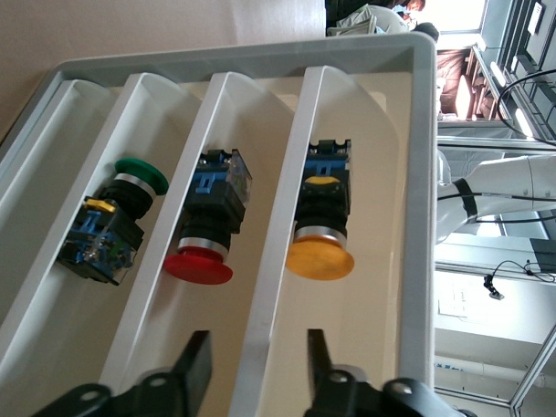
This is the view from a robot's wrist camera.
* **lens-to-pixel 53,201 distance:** 25.8 cm
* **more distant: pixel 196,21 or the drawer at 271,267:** pixel 196,21
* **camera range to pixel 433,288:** 13.9 cm
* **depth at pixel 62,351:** 20.4 cm
